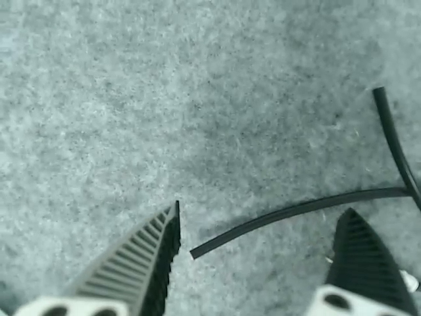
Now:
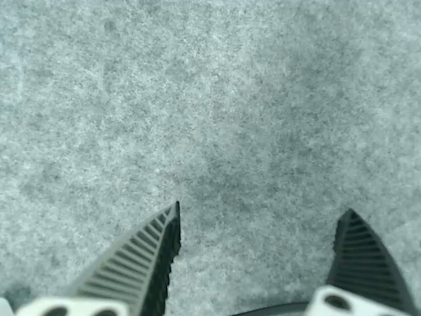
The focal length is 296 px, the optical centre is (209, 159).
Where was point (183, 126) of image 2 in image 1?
[68, 77]
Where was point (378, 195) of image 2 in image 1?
[321, 68]
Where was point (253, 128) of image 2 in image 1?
[144, 48]
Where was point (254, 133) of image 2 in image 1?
[147, 53]
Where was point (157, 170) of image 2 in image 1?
[62, 133]
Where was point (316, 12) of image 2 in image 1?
out of view
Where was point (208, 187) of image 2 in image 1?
[123, 132]
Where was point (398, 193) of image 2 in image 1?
[346, 56]
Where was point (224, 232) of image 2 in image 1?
[160, 171]
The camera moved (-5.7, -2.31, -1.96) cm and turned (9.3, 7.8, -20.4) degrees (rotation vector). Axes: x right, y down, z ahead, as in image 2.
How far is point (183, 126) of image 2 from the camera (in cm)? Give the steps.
Same point in image 1: (68, 77)
Lens distortion: small
With the camera's turn undone = (68, 77) rotated by (-9.3, -7.8, 20.4) degrees = (55, 71)
Shift in x = 55 - 183 = -128 px
Pixels from centre = 55 - 209 = -154 px
Depth = (focal length * move right - pixels from centre * move ahead) / shift = (296 * (-5.7) - (-154) * (-1.96)) / (-128) = (-1687.2 - 301.84) / (-128) = -1989.04 / (-128) = 15.5 cm
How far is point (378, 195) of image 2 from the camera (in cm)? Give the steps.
Same point in image 1: (321, 68)
Lens distortion: small
With the camera's turn undone = (321, 68) rotated by (-9.3, -7.8, 20.4) degrees = (290, 155)
Shift in x = 290 - 378 = -88 px
Pixels from centre = 290 - 209 = 81 px
Depth = (focal length * move right - pixels from centre * move ahead) / shift = (296 * (-5.7) - 81 * (-1.96)) / (-88) = (-1687.2 - (-158.76)) / (-88) = -1528.44 / (-88) = 17.4 cm
